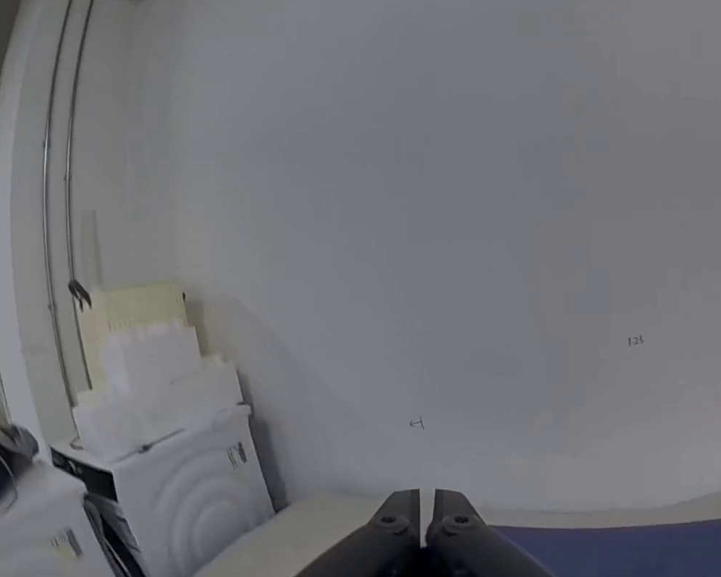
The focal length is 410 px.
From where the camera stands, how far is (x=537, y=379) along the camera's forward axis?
984 mm

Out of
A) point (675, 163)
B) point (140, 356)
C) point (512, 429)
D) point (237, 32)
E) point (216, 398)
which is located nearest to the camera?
point (675, 163)

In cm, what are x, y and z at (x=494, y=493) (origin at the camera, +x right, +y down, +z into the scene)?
(37.8, 60.3, 105.8)

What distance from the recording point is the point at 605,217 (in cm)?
87.0

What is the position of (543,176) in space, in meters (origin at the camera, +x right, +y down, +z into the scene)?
(0.451, -0.291, 0.941)

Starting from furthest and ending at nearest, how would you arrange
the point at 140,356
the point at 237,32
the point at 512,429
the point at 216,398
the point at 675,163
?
the point at 237,32, the point at 216,398, the point at 140,356, the point at 512,429, the point at 675,163

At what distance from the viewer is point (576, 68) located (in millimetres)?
865

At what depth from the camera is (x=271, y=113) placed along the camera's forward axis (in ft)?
4.490

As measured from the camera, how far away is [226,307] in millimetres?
1554

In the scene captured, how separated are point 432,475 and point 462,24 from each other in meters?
1.353

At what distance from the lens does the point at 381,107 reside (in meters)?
1.153

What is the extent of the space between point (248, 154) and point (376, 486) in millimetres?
1246

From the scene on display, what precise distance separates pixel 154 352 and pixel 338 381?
1.943ft

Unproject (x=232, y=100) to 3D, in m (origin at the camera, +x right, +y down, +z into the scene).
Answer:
(-0.514, -0.726, 1.467)

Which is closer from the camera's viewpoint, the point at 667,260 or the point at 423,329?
the point at 667,260

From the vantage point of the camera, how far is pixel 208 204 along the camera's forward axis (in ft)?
5.136

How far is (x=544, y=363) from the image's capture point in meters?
0.971

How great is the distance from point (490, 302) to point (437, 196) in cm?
32.3

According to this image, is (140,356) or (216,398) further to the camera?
(216,398)

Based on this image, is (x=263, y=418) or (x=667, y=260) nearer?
(x=667, y=260)

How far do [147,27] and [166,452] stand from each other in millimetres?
2143

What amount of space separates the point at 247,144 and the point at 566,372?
1.297 meters

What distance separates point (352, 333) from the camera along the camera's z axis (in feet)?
4.152
